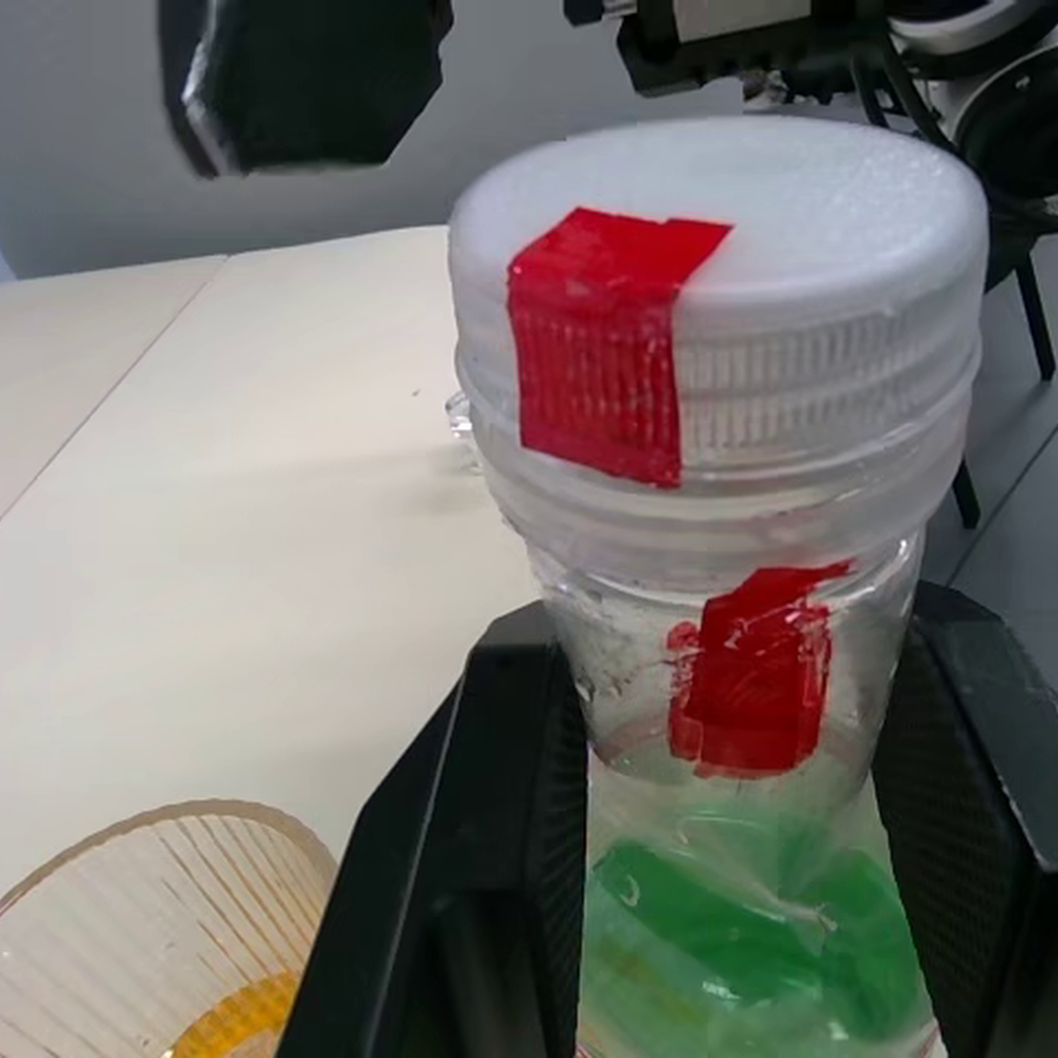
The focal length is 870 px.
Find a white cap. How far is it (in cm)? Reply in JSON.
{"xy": [825, 329], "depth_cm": 5.3}
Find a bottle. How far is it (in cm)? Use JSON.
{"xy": [717, 314], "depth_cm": 5.2}
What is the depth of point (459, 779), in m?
0.06
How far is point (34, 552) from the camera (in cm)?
37.7
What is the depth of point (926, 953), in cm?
7.2
